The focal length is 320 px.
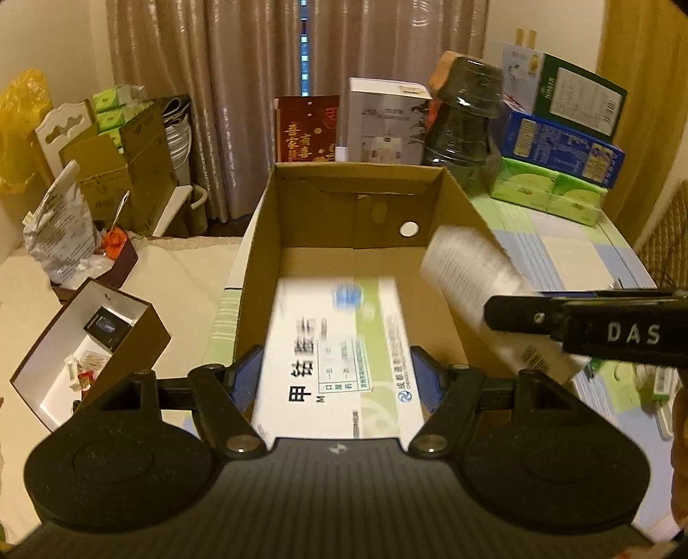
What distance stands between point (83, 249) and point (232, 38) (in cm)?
110.7

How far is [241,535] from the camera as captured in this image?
3.5 cm

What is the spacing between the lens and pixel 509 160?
0.517 m

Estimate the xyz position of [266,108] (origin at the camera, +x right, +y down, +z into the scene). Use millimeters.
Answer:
(-359, -813, 1416)

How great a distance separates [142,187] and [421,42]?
129.8cm

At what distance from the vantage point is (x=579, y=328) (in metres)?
0.093

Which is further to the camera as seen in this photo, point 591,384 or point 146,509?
point 591,384

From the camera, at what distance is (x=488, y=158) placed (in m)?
0.567

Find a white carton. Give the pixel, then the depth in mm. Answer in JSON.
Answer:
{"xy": [383, 120], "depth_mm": 492}

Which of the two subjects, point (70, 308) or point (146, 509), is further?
point (70, 308)

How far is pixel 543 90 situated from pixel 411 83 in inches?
9.81

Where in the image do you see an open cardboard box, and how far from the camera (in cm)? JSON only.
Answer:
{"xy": [301, 215], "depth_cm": 40.9}

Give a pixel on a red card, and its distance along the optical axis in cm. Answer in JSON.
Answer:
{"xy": [308, 129], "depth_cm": 49.9}

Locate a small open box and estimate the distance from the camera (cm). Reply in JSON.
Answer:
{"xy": [86, 344], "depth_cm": 58.2}

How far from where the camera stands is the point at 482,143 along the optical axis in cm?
50.2

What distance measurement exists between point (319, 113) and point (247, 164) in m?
1.228

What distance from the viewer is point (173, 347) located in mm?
624

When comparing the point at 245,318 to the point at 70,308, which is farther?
the point at 70,308

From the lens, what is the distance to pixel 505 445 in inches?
2.09

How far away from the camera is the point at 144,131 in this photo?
2.938ft

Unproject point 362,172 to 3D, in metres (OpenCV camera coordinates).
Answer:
(0.028, -0.119, 0.369)
